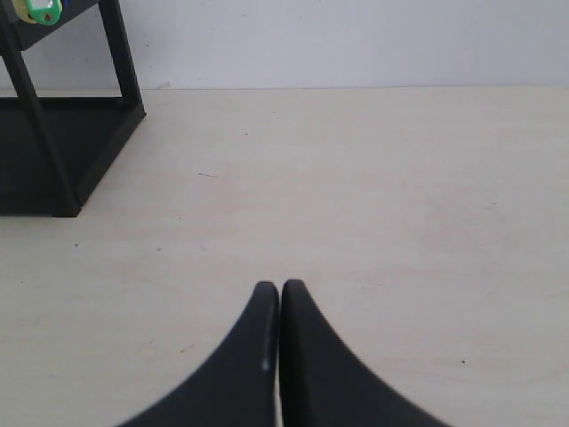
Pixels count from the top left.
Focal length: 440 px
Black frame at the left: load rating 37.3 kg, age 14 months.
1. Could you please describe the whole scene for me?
A pale, wood-toned surface with a few small marks fills most of the view, with a plain light wall behind it. Part of a black rack-like frame stands at the left, with a green and white item partly visible at the top. Two dark, pointed gripper fingers reach in from the bottom edge.
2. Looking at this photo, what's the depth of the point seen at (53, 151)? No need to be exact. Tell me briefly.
Depth: 16 inches.
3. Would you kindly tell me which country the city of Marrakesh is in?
Morocco
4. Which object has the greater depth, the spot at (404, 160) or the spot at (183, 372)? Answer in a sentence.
It's the spot at (404, 160).
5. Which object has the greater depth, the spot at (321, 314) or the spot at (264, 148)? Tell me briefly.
Looks like the spot at (264, 148).
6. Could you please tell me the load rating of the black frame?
The black frame's load rating is 37.3 kg.
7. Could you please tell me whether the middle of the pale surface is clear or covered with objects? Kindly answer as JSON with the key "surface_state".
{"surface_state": "clear"}
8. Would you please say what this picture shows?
A mostly bare, pale wood-toned surface with part of a black frame at the left and the dark tips of a gripper at the bottom.
